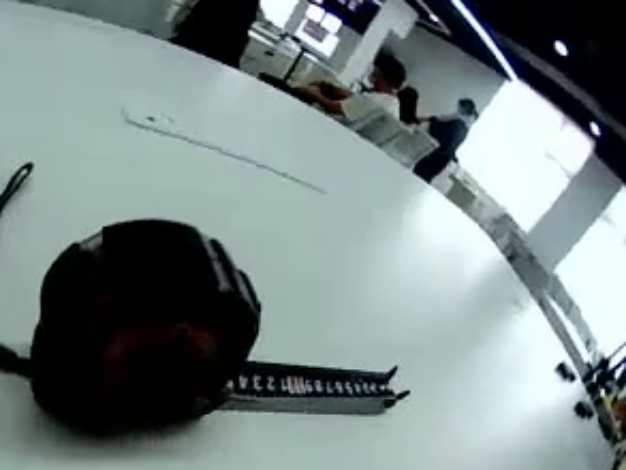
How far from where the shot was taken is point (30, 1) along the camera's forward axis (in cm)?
78.7

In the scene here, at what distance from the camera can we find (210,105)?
0.651 meters

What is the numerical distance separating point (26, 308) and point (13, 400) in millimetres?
52

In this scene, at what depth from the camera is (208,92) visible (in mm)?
714

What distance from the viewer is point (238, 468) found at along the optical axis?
0.183 meters

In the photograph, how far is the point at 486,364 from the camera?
571 millimetres

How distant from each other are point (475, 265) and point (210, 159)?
81.8cm

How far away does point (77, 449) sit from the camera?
13.8 centimetres

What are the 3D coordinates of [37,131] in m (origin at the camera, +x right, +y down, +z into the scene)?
(-0.207, -0.095, 0.307)

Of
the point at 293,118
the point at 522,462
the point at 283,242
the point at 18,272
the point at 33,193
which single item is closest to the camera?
the point at 18,272

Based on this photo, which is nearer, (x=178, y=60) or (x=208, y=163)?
(x=208, y=163)

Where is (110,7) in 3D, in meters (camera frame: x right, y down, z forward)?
(-0.427, -0.587, 0.931)

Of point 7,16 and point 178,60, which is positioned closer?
point 7,16

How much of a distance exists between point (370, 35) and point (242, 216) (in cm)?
581.0

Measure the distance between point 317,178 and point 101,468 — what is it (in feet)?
1.820

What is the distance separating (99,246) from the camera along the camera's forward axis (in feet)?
0.453

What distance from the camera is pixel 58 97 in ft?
1.260

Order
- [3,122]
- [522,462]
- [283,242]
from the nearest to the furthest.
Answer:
[3,122], [283,242], [522,462]

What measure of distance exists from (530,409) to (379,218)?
37.7cm

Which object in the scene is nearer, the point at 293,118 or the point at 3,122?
the point at 3,122

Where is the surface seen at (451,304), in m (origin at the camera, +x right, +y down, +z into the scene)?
(0.210, 0.090, 0.649)

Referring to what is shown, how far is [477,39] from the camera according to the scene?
205.62 inches

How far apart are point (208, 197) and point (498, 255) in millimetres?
1623
